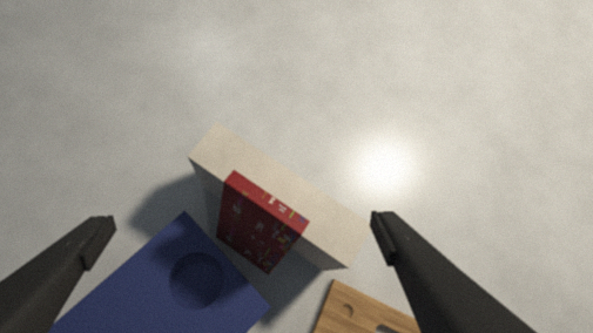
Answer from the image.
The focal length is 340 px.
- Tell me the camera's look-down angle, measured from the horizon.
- 70°
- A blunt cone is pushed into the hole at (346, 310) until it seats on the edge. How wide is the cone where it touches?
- 0.011 m
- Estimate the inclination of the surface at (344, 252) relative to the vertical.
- 90°
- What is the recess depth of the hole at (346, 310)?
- 0.003 m
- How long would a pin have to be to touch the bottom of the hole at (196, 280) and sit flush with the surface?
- 0.010 m
